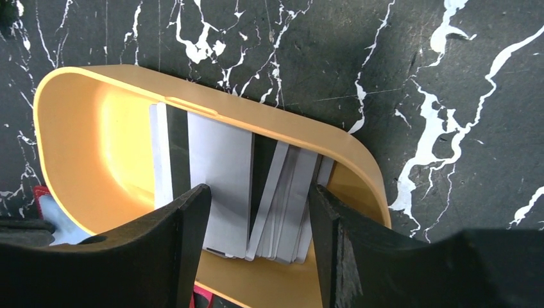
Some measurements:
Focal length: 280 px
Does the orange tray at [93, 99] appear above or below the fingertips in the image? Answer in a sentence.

The orange tray at [93, 99] appears above the fingertips in the image.

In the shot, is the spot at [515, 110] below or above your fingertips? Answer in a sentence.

In the shot, the spot at [515, 110] is above the fingertips.

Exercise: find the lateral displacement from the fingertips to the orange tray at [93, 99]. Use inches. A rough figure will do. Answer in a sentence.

The sideways correction needed to align the end effector with the orange tray at [93, 99] is 4 in left.

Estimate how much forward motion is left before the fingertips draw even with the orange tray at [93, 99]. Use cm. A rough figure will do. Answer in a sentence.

In the pointing direction, the distance still to close between the jaws and the orange tray at [93, 99] is 6 cm.

